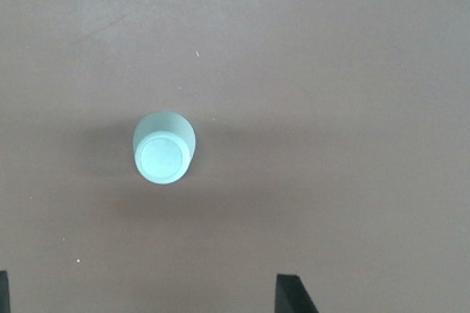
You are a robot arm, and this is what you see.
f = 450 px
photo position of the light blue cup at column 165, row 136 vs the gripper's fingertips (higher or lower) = higher
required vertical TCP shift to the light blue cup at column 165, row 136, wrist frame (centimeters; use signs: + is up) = +1.0
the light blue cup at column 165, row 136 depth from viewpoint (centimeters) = 45.8
